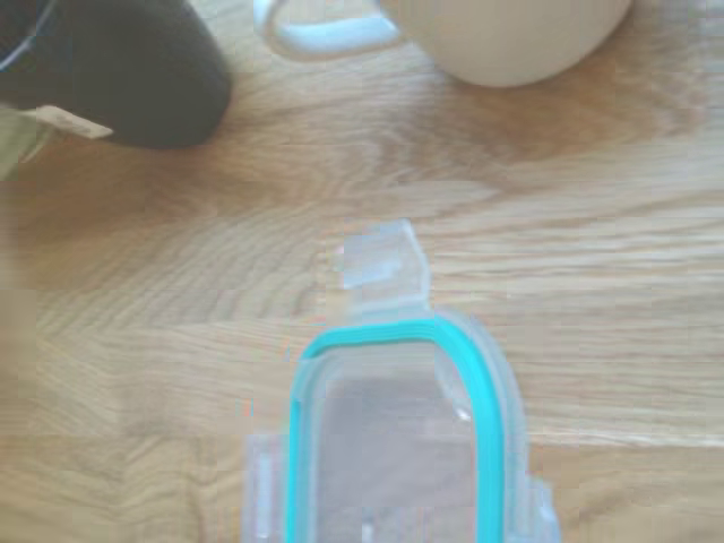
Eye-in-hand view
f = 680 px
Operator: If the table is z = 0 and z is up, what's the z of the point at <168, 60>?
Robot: It's 45 mm up.
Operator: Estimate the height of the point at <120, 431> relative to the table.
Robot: It's 0 mm up.
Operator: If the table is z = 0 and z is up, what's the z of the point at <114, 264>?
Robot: Its height is 0 mm.
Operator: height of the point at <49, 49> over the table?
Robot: Its height is 93 mm.
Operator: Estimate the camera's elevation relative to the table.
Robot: The camera is at 233 mm.
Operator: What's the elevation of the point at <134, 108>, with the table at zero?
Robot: It's 46 mm up.
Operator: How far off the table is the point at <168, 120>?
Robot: Its height is 28 mm.
